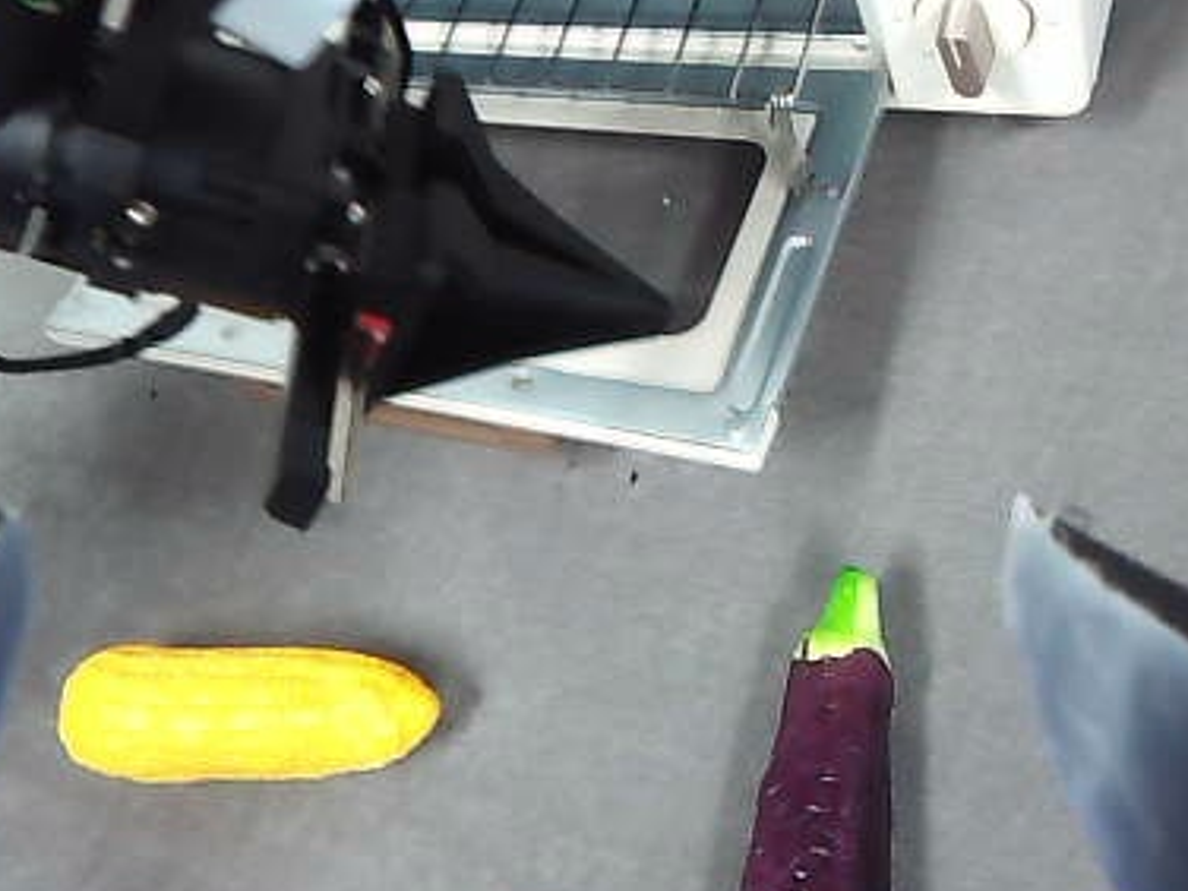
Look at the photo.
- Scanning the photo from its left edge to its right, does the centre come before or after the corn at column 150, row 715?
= after
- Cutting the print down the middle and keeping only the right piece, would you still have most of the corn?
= no
